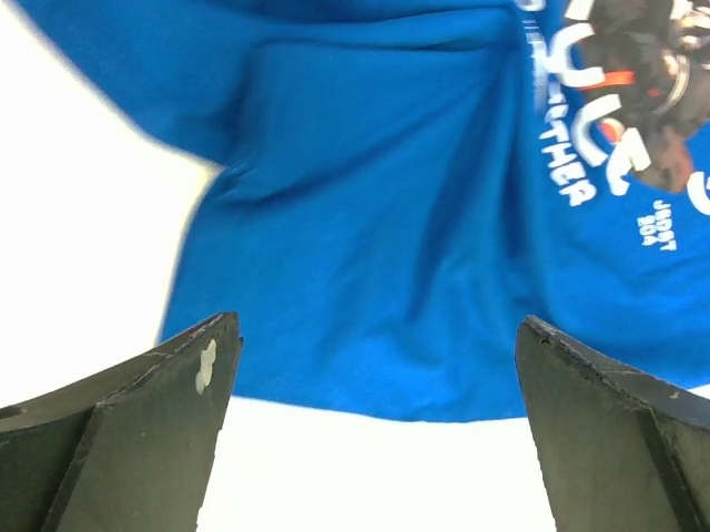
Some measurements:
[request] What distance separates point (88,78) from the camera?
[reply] 21.9 cm
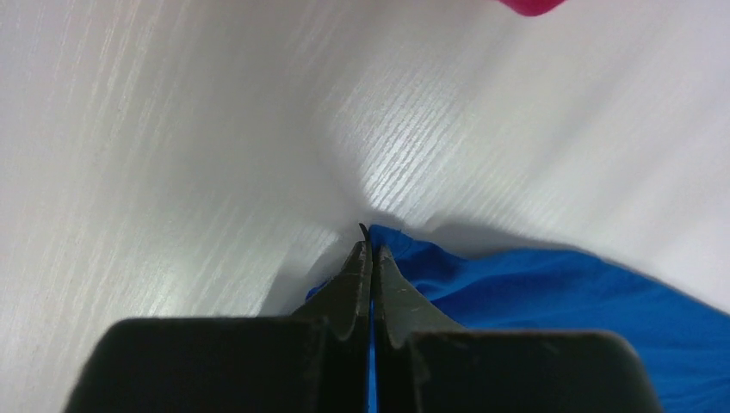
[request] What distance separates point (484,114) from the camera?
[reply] 13.7 cm
